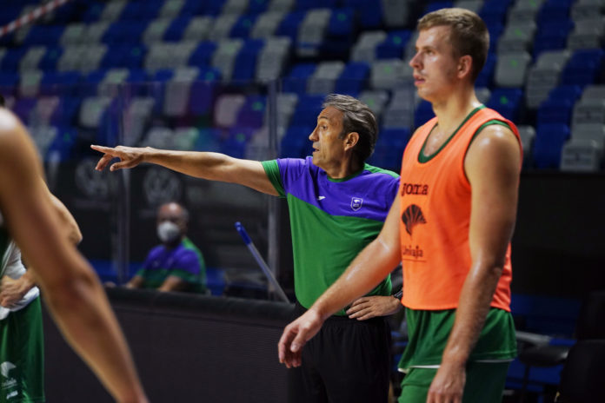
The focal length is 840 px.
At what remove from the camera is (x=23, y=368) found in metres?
3.77

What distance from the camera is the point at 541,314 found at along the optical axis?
21.8 ft

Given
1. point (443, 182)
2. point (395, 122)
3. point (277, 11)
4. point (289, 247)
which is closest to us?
point (443, 182)

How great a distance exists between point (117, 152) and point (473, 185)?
1671 mm

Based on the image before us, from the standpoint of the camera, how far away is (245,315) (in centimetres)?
482

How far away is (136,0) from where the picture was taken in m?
15.2

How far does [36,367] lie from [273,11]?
10.2 m

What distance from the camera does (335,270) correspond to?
3.46m

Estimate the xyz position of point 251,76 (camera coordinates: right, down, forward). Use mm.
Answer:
(-697, -1709, 11539)

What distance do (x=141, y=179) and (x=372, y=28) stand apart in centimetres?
739

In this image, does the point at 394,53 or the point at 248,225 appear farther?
the point at 394,53

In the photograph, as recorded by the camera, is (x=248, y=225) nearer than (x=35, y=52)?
Yes

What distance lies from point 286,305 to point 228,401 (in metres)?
0.69

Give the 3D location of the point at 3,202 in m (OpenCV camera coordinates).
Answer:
(-0.50, 0.00, 1.41)

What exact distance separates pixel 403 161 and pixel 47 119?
4.31 m

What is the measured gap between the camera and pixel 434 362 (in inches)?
92.4

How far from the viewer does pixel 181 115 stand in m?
5.72

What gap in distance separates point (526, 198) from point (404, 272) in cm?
454

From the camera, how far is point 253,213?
17.3 ft

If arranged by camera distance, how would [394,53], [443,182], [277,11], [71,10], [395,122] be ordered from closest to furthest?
[443,182] → [395,122] → [394,53] → [277,11] → [71,10]

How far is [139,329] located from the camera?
5.27 m

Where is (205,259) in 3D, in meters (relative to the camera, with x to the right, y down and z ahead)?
(-0.63, 0.38, 5.49)

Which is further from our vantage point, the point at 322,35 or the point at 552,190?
the point at 322,35
